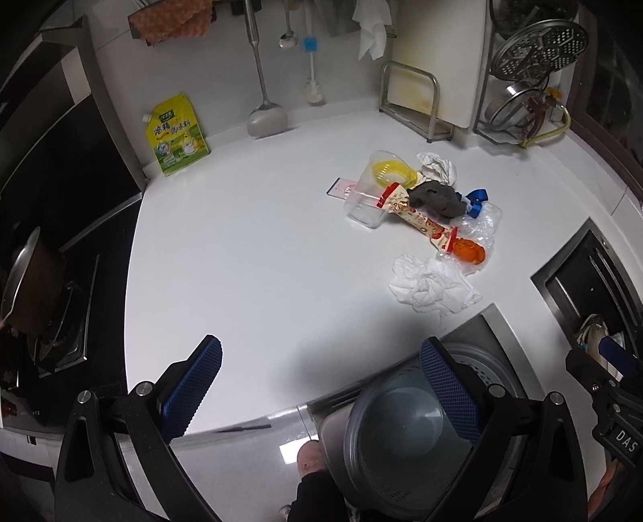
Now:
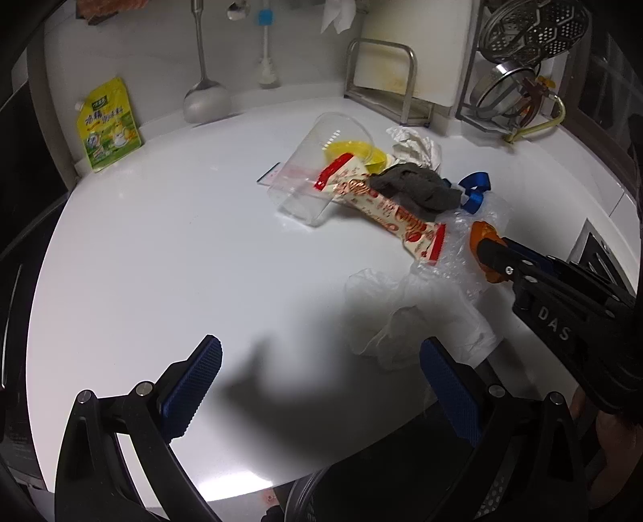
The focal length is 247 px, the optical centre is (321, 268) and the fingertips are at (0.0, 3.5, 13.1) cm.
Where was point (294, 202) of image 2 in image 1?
[359, 210]
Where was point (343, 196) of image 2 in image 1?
[394, 210]
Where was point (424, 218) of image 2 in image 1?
[442, 222]
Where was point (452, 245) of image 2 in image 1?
[462, 240]
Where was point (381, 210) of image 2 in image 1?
[417, 220]
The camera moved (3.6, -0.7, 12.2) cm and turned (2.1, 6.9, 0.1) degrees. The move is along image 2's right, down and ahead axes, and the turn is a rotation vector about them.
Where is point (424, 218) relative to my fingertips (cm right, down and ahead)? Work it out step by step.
In image 1: (442, 222)
Lens distortion: too large to triangulate
Depth ≈ 22.2 cm
Right of the camera ≈ 9.9 cm
Down from the camera ≈ -4.9 cm
Offset = (right, down, depth) − fingertips = (9.9, -4.9, 22.2) − (0.0, 3.5, 13.1) = (9.9, -8.4, 9.1) cm
Is that point where the fingertips would close? no
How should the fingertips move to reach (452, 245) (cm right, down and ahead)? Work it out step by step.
In image 1: (462, 240)
Lens distortion: too large to triangulate
Depth ≈ 19.8 cm
Right of the camera ≈ 11.7 cm
Down from the camera ≈ -2.1 cm
Offset = (right, down, depth) − fingertips = (11.7, -2.1, 19.8) − (0.0, 3.5, 13.1) = (11.7, -5.6, 6.7) cm
Is that point where the fingertips would close? no
